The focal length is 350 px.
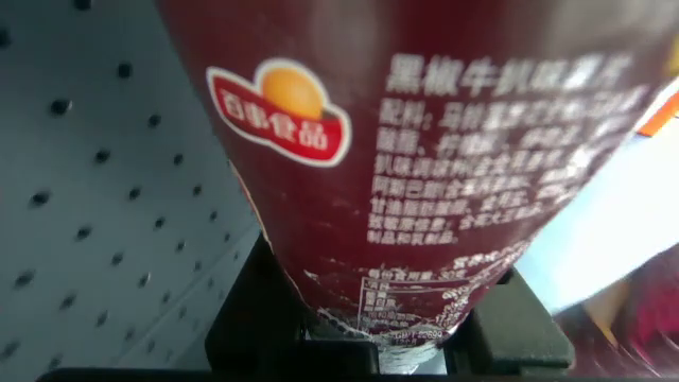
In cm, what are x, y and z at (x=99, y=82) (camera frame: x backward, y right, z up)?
(-12.2, -8.6, 4.0)

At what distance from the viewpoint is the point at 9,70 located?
0.330 feet

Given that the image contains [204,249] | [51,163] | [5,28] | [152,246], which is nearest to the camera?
[5,28]

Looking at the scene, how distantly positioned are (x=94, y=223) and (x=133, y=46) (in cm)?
7.5

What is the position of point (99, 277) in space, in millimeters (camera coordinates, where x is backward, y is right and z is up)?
(-158, -111, -38)

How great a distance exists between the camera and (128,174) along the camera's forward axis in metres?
0.148

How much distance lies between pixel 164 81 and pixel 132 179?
0.045 meters

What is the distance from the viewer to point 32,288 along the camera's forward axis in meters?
0.134

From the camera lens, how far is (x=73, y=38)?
0.110 meters

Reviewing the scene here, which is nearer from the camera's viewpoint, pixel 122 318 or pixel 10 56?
pixel 10 56

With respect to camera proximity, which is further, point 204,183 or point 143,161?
point 204,183

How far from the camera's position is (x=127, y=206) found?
15.4 centimetres

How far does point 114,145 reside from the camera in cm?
13.7

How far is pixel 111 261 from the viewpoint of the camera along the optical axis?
162 millimetres

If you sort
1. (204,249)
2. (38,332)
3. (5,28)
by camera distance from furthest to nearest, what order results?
(204,249)
(38,332)
(5,28)

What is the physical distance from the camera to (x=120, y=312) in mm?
177

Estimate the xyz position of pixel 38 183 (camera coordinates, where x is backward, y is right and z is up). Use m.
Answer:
(-0.120, -0.106, 0.004)

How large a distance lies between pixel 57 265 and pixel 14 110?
0.066 meters

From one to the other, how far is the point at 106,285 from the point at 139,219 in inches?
1.42

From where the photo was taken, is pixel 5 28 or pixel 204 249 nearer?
pixel 5 28

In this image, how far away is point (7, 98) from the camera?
0.103 m

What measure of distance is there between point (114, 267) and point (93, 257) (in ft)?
0.044
